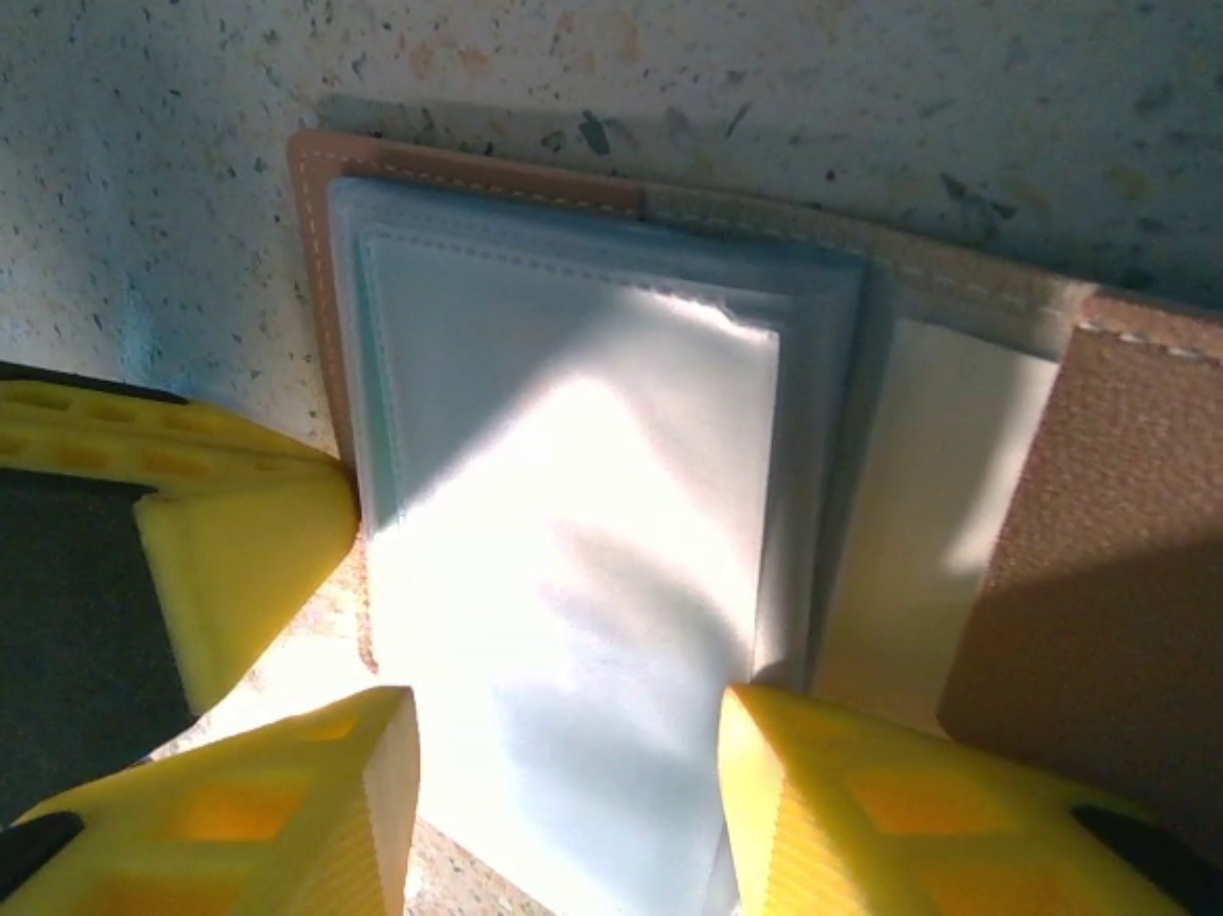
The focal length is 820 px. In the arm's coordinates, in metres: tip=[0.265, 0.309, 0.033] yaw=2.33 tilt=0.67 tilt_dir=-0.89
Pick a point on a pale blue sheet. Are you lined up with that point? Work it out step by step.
Pale blue sheet: at (575, 582)
Going straight down, the gripper lands at: (632, 666)
Offset right in the picture: about -0.009 m
Offset up in the picture: about 0.010 m
Picture right, in the arm's axes = (cos(yaw), sin(yaw)) = (cos(2.33), sin(2.33)) = (-0.688, 0.725)
Picture up, in the arm's axes = (-sin(yaw), cos(yaw)) = (-0.725, -0.688)
Move = offset right * picture right + offset up * picture up = -0.009 * (-0.688, 0.725) + 0.010 * (-0.725, -0.688) = (-0.001, -0.013) m
Target = tip + move = (0.265, 0.309) + (-0.001, -0.013) = (0.264, 0.296) m
Length of the move = sqrt((-0.001)^2 + (-0.013)^2) = 0.013 m
Lined up (within 0.02 m)? 0.013 < 0.02, so yes
